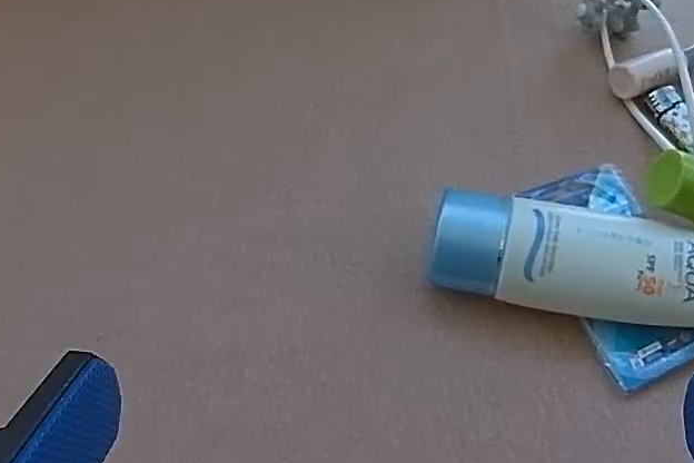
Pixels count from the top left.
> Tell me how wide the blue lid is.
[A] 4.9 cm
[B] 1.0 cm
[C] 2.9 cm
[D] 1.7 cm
[C] 2.9 cm
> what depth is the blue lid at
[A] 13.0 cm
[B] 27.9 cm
[B] 27.9 cm
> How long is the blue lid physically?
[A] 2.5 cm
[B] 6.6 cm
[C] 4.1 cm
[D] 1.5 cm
[C] 4.1 cm
